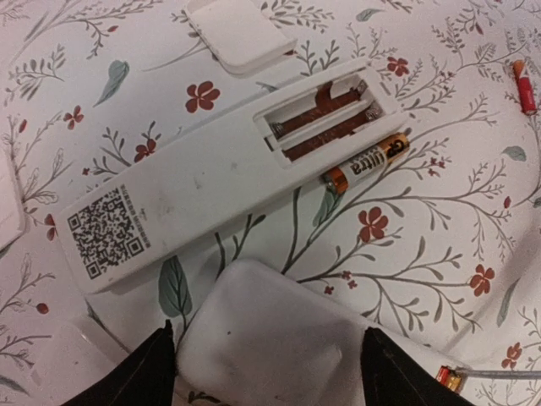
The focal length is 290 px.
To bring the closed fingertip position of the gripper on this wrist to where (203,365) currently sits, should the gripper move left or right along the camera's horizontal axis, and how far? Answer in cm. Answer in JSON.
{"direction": "left", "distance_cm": 2.3}

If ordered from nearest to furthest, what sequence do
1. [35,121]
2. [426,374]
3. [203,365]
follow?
1. [426,374]
2. [203,365]
3. [35,121]

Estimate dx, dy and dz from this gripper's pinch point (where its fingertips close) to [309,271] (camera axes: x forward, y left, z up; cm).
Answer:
(2.1, -1.7, 2.2)

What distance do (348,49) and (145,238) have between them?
0.13m

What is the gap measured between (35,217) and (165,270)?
0.08m

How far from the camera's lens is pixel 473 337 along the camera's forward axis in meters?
0.11

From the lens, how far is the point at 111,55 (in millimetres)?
126

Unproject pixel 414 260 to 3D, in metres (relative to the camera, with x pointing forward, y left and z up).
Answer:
(0.118, -0.067, -0.028)

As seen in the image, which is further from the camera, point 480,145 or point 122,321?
point 480,145

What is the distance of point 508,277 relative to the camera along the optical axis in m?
0.12

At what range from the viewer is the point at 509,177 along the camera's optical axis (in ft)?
0.42

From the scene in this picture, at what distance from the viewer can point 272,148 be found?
0.344 feet

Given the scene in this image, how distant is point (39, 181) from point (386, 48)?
19.6 cm

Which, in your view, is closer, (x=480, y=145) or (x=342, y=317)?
(x=342, y=317)

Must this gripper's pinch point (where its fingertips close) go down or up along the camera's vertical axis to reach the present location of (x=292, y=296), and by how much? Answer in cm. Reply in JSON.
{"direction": "up", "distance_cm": 1.9}

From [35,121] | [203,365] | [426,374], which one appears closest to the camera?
[426,374]

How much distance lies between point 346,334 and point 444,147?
10.4 cm

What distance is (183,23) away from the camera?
131mm

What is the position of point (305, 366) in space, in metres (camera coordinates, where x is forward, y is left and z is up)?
(0.088, -0.013, -0.058)

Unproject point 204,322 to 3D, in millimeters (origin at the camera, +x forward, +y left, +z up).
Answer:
(90, 22, -42)

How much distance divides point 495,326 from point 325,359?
0.361ft

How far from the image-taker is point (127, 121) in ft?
0.40

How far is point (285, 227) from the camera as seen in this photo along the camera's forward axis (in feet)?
0.38

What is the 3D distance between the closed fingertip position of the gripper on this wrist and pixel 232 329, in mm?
15

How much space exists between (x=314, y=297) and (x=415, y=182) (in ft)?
0.24

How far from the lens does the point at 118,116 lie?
0.397 feet

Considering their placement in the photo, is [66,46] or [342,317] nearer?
[342,317]
